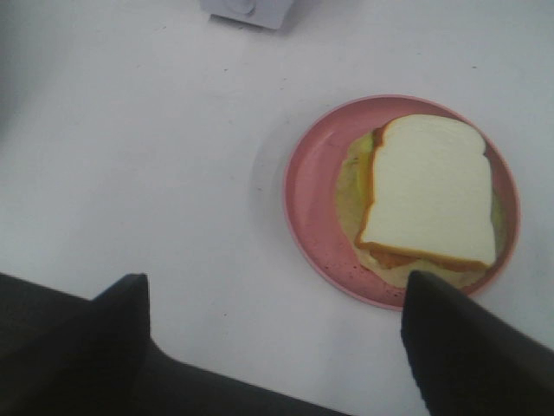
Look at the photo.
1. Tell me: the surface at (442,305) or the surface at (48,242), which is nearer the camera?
The surface at (442,305)
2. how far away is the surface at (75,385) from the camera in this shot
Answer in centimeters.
7.7 centimetres
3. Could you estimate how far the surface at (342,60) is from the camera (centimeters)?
48.1 centimetres
